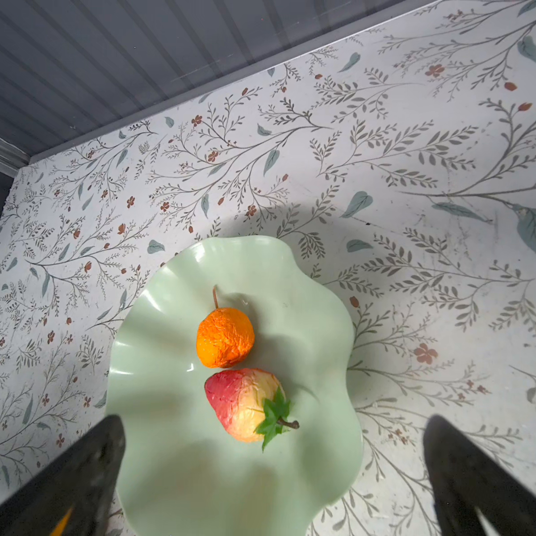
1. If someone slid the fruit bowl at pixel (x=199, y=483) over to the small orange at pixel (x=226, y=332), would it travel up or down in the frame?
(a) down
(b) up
b
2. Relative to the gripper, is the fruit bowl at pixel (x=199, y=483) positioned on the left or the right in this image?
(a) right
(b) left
b
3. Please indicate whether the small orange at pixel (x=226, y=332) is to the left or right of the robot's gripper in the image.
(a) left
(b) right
a
